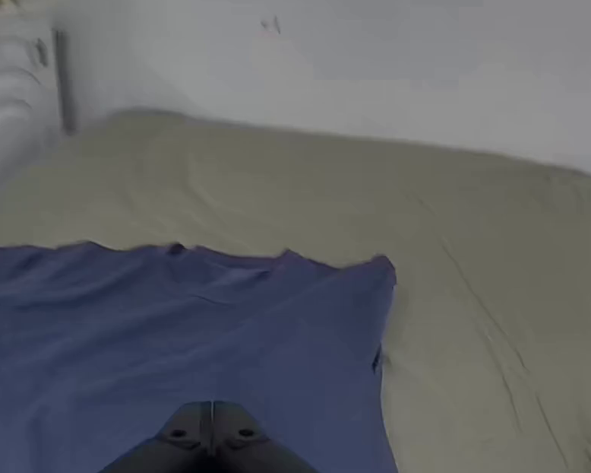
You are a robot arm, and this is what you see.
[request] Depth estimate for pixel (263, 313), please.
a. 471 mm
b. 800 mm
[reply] a
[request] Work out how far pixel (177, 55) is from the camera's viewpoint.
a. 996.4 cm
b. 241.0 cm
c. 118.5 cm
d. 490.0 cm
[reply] c
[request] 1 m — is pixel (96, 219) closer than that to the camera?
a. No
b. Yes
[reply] b
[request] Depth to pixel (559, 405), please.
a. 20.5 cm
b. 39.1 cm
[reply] b
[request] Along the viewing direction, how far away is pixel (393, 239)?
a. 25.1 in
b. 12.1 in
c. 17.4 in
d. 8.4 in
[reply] a
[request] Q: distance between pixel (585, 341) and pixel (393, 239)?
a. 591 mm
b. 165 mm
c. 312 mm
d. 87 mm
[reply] c
